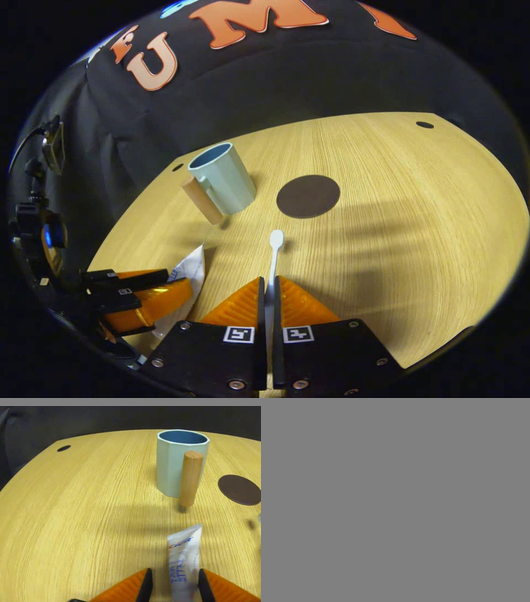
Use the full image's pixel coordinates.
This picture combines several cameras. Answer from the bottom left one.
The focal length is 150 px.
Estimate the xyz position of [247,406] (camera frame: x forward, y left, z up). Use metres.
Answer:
(0.300, -0.374, 0.413)

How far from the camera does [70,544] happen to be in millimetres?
201

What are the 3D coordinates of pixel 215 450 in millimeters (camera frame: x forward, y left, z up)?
(342, -224, 173)

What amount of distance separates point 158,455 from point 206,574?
0.186 metres

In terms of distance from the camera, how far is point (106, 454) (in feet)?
1.245

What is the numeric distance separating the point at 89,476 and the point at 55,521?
12.9 centimetres

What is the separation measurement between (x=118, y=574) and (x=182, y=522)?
116 millimetres

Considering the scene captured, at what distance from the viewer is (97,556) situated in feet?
0.597

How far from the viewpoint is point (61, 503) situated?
26.7 centimetres

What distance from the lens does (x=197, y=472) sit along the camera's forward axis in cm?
15.6

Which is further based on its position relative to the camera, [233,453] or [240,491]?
[233,453]

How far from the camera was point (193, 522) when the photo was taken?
195 millimetres

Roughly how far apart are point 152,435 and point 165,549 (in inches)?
17.02

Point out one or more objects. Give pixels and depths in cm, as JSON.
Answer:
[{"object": "toothpaste", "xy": [184, 580], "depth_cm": 12.4}]

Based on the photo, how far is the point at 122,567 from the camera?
16.6 cm

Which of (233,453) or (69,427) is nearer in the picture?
(233,453)

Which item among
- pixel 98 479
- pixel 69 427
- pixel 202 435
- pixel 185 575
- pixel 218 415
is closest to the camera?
pixel 185 575

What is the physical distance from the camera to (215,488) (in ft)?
0.776
